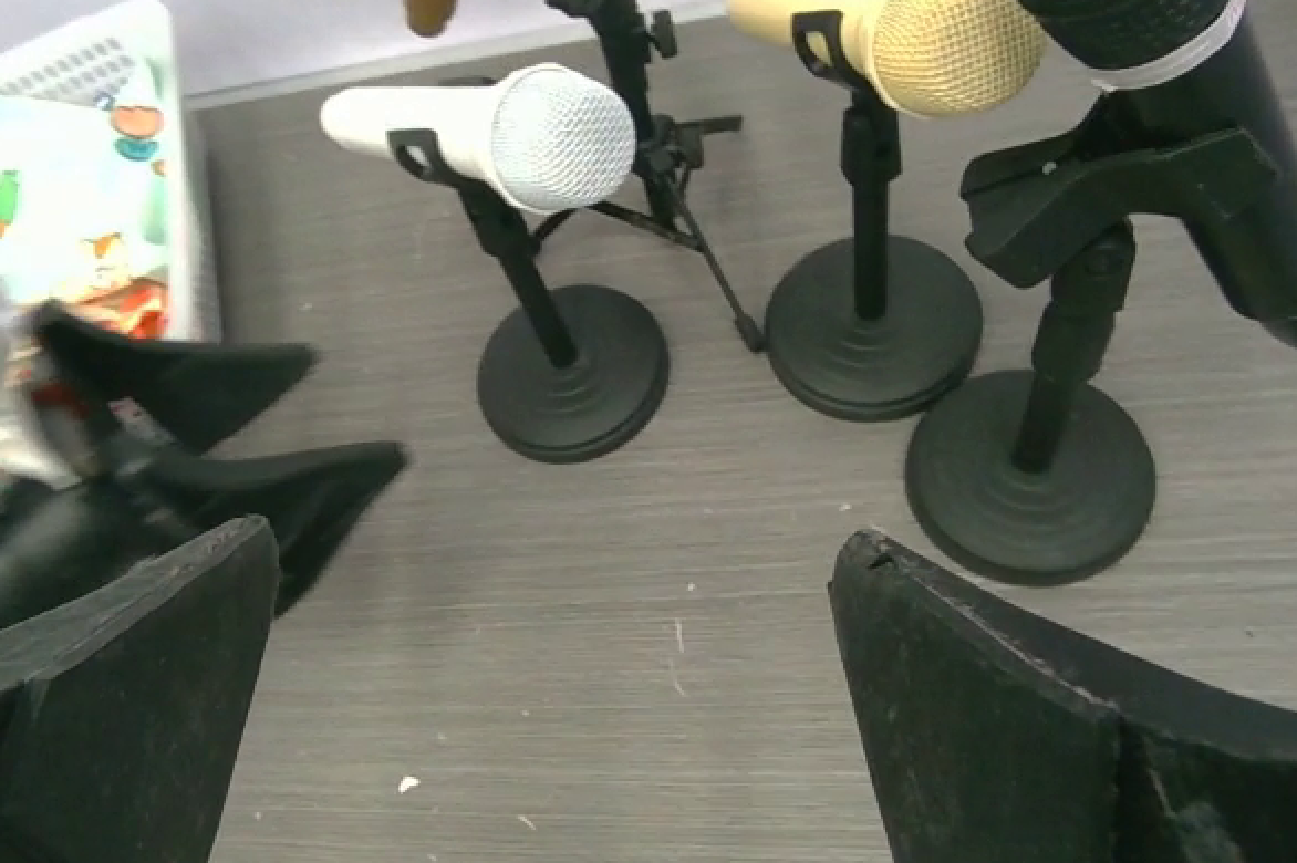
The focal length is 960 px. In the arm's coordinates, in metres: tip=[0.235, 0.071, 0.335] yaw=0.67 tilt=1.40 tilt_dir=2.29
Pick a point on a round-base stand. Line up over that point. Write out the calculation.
Round-base stand: at (563, 412)
Going straight down, the gripper lands at: (760, 829)
Error right in the picture ~ -0.082 m
Error up in the picture ~ 0.213 m
Picture right, in the arm's axes = (cos(yaw), sin(yaw)) = (cos(0.67), sin(0.67)) = (0.784, 0.621)
Picture up, in the arm's axes = (-sin(yaw), cos(yaw)) = (-0.621, 0.784)
Move = error right * picture right + error up * picture up = -0.082 * (0.784, 0.621) + 0.213 * (-0.621, 0.784) = (-0.197, 0.116) m
New position = tip + move = (0.235, 0.071) + (-0.197, 0.116) = (0.038, 0.187) m
Distance to move = sqrt((-0.197)**2 + 0.116**2) = 0.229 m
Already lined up (within 0.02 m)? 0.229 >= 0.02, so no
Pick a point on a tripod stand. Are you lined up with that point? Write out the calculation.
Tripod stand: at (596, 1)
Going straight down, the gripper lands at: (760, 829)
Error right in the picture ~ -0.018 m
Error up in the picture ~ 0.308 m
Picture right, in the arm's axes = (cos(yaw), sin(yaw)) = (cos(0.67), sin(0.67)) = (0.784, 0.621)
Picture up, in the arm's axes = (-sin(yaw), cos(yaw)) = (-0.621, 0.784)
Move = error right * picture right + error up * picture up = -0.018 * (0.784, 0.621) + 0.308 * (-0.621, 0.784) = (-0.205, 0.230) m
New position = tip + move = (0.235, 0.071) + (-0.205, 0.230) = (0.030, 0.301) m
Distance to move = sqrt((-0.205)**2 + 0.230**2) = 0.308 m
Lined up (within 0.02 m)? 0.308 >= 0.02, so no
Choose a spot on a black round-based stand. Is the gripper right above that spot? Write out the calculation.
Black round-based stand: at (864, 368)
Going straight down, the gripper lands at: (760, 829)
Error right in the picture ~ 0.077 m
Error up in the picture ~ 0.213 m
Picture right, in the arm's axes = (cos(yaw), sin(yaw)) = (cos(0.67), sin(0.67)) = (0.784, 0.621)
Picture up, in the arm's axes = (-sin(yaw), cos(yaw)) = (-0.621, 0.784)
Move = error right * picture right + error up * picture up = 0.077 * (0.784, 0.621) + 0.213 * (-0.621, 0.784) = (-0.072, 0.215) m
New position = tip + move = (0.235, 0.071) + (-0.072, 0.215) = (0.163, 0.286) m
Distance to move = sqrt((-0.072)**2 + 0.215**2) = 0.227 m
Lined up (within 0.02 m)? 0.227 >= 0.02, so no
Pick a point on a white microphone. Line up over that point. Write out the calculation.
White microphone: at (536, 136)
Going straight down, the gripper lands at: (760, 829)
Error right in the picture ~ -0.028 m
Error up in the picture ~ 0.179 m
Picture right, in the arm's axes = (cos(yaw), sin(yaw)) = (cos(0.67), sin(0.67)) = (0.784, 0.621)
Picture up, in the arm's axes = (-sin(yaw), cos(yaw)) = (-0.621, 0.784)
Move = error right * picture right + error up * picture up = -0.028 * (0.784, 0.621) + 0.179 * (-0.621, 0.784) = (-0.133, 0.123) m
New position = tip + move = (0.235, 0.071) + (-0.133, 0.123) = (0.102, 0.194) m
Distance to move = sqrt((-0.133)**2 + 0.123**2) = 0.181 m
Already lined up (within 0.02 m)? 0.181 >= 0.02, so no
